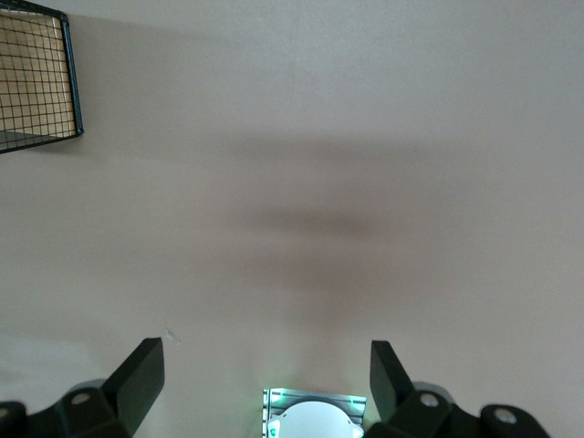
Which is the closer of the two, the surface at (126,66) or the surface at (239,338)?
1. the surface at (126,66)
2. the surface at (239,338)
1. the surface at (126,66)
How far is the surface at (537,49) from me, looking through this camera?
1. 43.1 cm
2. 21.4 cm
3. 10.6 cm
1. 43.1 cm
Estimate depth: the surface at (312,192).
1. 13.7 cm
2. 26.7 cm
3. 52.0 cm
3. 52.0 cm
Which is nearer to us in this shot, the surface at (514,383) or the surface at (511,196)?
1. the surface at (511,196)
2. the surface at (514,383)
1. the surface at (511,196)
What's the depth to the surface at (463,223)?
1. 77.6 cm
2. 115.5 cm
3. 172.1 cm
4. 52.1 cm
4. 52.1 cm
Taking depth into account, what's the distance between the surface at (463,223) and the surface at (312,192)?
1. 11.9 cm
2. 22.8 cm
2. 22.8 cm
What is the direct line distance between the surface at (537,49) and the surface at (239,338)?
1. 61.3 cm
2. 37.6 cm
1. 61.3 cm
